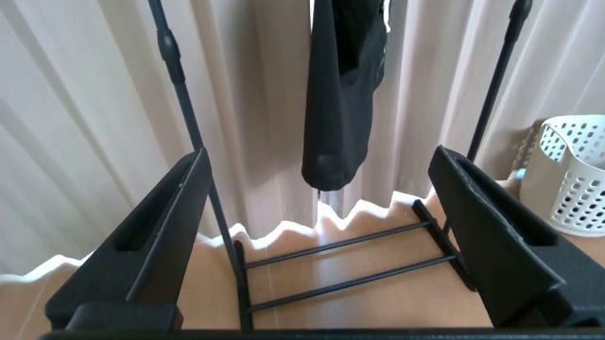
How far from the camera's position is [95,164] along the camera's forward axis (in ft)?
3.068

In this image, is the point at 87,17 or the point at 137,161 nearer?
the point at 87,17

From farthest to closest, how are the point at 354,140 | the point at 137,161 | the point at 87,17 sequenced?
the point at 137,161 > the point at 87,17 > the point at 354,140

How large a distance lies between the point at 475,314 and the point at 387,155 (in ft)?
1.884

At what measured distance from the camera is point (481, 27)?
0.958 m

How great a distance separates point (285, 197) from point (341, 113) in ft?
2.334

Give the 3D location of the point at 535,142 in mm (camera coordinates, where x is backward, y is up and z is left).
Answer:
(-1124, 101, -869)

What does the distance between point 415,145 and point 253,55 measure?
2.271 ft

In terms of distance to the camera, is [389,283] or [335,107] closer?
[335,107]

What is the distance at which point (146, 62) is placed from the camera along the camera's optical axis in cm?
76.7

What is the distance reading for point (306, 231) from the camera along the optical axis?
4.112ft

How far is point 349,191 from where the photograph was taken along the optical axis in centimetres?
117.3

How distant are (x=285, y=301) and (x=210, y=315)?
25.0cm

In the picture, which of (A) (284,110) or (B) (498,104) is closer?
(A) (284,110)

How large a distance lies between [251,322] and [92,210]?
25.90 inches

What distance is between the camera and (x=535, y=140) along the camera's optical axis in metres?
1.129

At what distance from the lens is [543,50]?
100.2 centimetres

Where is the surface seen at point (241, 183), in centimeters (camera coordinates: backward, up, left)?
(-102.4, -4.6, 18.8)

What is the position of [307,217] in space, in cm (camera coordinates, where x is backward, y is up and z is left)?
(-121.0, -18.6, -3.5)

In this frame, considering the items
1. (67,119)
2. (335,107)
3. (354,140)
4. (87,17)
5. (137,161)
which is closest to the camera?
(335,107)

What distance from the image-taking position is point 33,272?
1.166 metres

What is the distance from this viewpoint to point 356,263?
3.690 ft

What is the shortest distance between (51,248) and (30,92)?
2.122 feet
